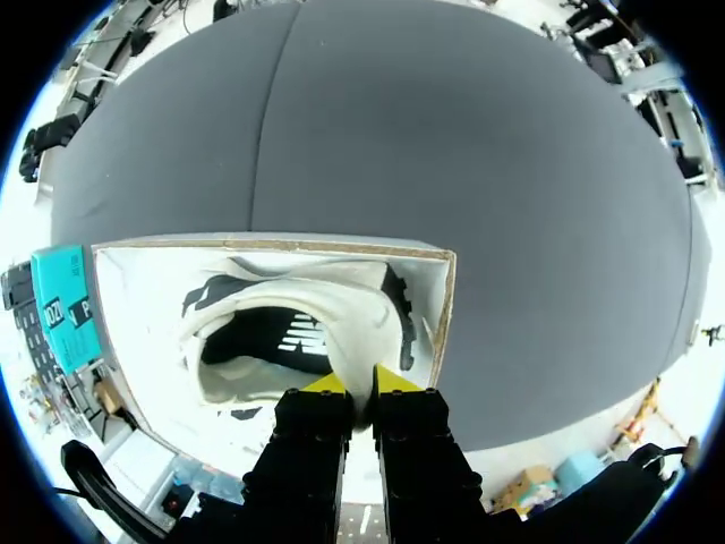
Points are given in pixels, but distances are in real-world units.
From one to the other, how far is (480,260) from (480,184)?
0.250ft

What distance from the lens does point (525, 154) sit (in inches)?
7.53

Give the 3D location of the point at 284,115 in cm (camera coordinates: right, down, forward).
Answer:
(-8.2, -17.0, 19.7)

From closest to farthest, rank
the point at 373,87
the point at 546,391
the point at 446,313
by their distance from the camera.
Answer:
1. the point at 446,313
2. the point at 373,87
3. the point at 546,391

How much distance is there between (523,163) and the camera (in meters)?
0.194

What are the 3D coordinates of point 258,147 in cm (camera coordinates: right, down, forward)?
(-10.9, -13.6, 20.6)

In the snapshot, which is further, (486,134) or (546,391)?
(546,391)

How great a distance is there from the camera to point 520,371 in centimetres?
24.4

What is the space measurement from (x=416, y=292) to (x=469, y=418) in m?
0.255

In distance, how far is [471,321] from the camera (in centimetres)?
23.3

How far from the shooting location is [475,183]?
0.667 feet

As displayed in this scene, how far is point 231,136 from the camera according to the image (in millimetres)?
203

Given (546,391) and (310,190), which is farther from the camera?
(546,391)

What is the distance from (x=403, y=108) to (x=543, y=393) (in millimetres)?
416

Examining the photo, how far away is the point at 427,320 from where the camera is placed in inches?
4.95

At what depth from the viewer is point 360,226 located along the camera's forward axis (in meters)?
0.219

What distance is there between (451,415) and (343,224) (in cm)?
26.8

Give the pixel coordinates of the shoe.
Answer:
(352, 307)
